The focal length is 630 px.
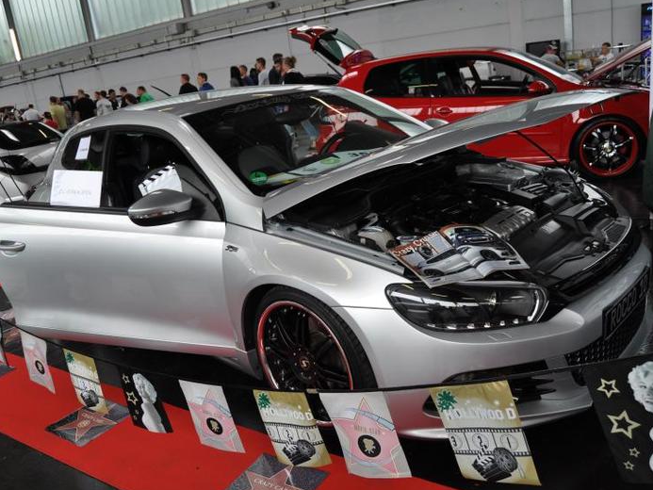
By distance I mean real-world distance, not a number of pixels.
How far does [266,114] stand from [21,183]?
4.25 meters

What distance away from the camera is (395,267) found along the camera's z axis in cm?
219

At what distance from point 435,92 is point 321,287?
15.2 feet

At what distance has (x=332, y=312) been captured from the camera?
2221mm

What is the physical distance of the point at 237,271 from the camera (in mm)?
2510

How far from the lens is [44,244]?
3.23 m

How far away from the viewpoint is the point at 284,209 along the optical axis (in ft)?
7.93

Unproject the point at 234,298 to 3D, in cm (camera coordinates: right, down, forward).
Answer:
(-38, 22, 256)

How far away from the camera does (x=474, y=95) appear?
20.6ft

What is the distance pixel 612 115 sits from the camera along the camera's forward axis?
19.7ft

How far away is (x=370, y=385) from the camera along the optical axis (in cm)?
220

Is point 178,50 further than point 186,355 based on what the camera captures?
Yes

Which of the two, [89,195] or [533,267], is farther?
[89,195]

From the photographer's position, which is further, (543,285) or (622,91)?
(622,91)

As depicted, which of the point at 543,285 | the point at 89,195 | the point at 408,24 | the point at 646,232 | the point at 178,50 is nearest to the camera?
the point at 543,285

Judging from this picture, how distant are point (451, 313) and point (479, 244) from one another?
0.34 metres

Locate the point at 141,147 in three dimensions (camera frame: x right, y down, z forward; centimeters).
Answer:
(-92, -49, 315)

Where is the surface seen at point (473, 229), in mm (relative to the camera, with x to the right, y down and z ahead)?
(558, -59, 2412)

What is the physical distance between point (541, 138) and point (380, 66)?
1802mm

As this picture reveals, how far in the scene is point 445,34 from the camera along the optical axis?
15.0 m

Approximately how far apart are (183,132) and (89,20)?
77.8ft

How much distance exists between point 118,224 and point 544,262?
189 cm

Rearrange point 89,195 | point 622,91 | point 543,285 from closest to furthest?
point 543,285 → point 622,91 → point 89,195
